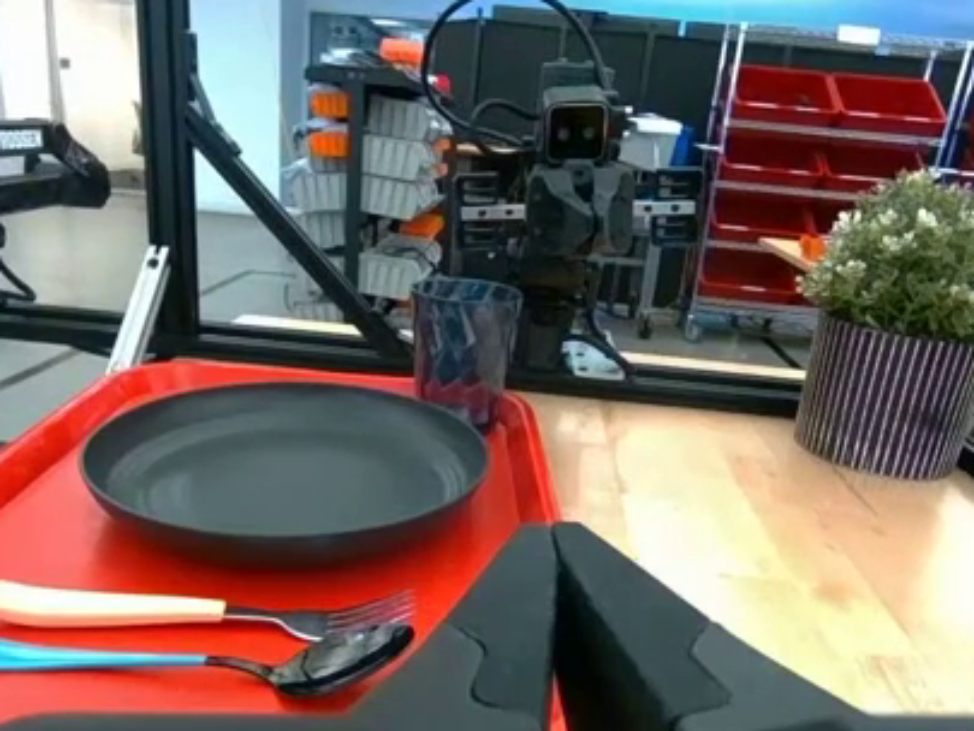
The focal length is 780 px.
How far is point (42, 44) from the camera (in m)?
4.37
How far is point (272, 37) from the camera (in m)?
4.43
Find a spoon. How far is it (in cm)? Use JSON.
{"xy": [347, 657], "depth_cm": 32.4}
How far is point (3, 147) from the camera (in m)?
0.74
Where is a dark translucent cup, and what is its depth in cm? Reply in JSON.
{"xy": [462, 308], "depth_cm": 57.2}
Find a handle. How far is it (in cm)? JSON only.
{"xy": [20, 604], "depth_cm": 35.3}
